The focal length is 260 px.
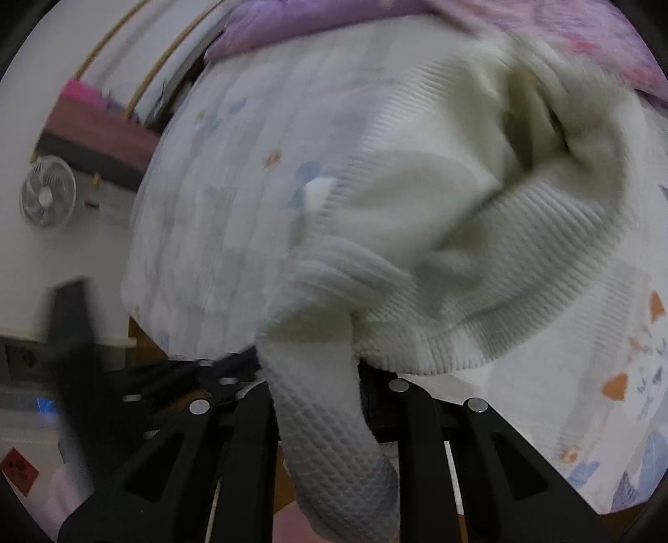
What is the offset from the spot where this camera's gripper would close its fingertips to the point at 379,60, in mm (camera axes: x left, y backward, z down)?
(-93, -264, -475)

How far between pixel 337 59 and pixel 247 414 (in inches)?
25.61

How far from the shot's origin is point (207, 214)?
51.8 cm

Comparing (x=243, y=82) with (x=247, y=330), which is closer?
(x=247, y=330)

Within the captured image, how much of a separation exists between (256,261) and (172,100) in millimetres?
1466

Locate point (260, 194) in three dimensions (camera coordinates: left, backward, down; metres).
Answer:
(0.138, -0.457, -0.146)

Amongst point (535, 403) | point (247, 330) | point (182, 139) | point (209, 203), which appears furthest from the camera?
point (182, 139)

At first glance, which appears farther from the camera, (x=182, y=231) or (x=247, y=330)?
(x=182, y=231)

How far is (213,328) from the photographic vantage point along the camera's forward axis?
1.520 ft

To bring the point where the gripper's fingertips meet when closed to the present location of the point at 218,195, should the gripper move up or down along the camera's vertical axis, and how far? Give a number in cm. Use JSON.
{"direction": "up", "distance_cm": 20.6}

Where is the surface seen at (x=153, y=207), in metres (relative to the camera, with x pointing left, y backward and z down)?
(0.562, -0.644, -0.202)

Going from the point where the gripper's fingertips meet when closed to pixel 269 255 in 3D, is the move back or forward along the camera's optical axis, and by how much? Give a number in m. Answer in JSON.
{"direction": "forward", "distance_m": 0.297}

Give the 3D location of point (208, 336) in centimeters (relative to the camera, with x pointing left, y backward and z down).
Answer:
(25.4, -46.7, 12.9)

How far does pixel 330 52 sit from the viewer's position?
454 mm

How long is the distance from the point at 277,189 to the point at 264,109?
0.798 feet

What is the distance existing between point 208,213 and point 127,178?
3.593ft

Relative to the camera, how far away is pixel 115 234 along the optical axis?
118.4 centimetres

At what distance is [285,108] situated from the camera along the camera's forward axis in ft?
1.54

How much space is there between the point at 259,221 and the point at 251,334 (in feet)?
0.66

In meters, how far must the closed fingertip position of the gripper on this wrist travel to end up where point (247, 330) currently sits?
0.34

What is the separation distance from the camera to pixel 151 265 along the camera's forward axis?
23.73 inches

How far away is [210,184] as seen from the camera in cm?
53.2

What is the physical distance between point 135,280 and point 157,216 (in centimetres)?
22.0

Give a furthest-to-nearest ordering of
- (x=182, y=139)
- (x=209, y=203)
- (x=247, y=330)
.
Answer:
1. (x=182, y=139)
2. (x=209, y=203)
3. (x=247, y=330)

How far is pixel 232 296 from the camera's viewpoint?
44.8 centimetres

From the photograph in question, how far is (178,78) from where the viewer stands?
1.14m

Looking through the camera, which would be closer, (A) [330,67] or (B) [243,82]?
(A) [330,67]
